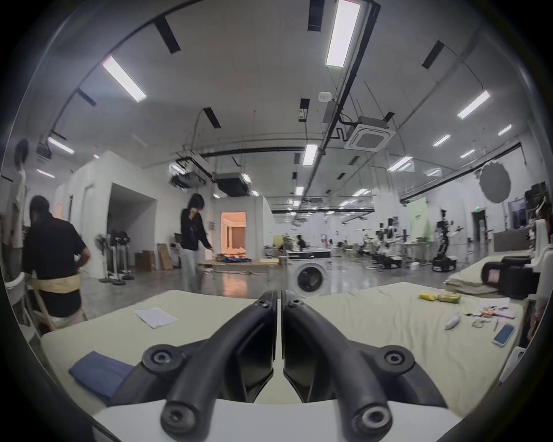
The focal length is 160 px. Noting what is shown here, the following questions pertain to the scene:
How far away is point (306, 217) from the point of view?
8.395 meters

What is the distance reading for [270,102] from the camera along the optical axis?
4365 millimetres

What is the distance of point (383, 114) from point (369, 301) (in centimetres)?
647.0

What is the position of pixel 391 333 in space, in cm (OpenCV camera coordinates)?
(46.8, 46.1, 45.1)

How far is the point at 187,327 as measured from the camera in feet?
1.870

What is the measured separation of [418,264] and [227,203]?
764.7 cm

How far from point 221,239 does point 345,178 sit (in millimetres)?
7456

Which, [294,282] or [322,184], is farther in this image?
[322,184]

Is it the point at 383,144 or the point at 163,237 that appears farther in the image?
the point at 163,237

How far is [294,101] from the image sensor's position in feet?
14.203

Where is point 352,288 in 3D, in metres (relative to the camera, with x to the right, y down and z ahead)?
(1.597, 1.419, 3.028)

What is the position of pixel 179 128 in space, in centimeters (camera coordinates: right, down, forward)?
(-384.9, -366.7, 502.6)

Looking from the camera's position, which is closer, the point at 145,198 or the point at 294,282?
the point at 294,282

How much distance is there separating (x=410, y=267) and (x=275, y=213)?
6.571 metres

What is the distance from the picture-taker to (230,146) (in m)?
6.566

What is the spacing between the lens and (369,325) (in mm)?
566

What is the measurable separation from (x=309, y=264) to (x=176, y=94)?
19.183ft

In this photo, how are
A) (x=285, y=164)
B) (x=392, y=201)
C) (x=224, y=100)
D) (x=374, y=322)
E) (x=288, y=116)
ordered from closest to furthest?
(x=374, y=322) < (x=224, y=100) < (x=288, y=116) < (x=392, y=201) < (x=285, y=164)

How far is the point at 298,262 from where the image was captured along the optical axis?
206.4 centimetres

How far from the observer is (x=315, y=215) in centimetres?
839.0

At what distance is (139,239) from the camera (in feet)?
14.054

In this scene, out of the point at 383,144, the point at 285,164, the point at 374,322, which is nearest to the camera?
the point at 374,322

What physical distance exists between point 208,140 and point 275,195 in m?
4.626
